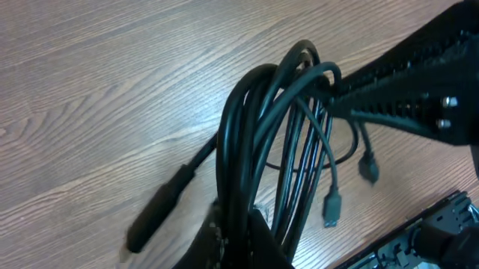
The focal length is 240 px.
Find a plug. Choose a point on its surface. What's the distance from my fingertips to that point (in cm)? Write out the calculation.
Where the fingertips would meet: pixel (237, 220), depth ≈ 9.5 cm
Plug: pixel (331, 206), depth ≈ 47.6 cm
Forward = object depth − fingertip depth = 47.6 − 9.5 = 38.1 cm
Right of the fingertips ≈ 18.1 cm
Down from the fingertips ≈ 10.8 cm
Straight-line distance = √(forward² + right² + down²) = √(38.1² + 18.1² + 10.8²) = 43.5 cm
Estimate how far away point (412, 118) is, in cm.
14.6
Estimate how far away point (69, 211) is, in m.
0.400
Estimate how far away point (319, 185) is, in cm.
47.9
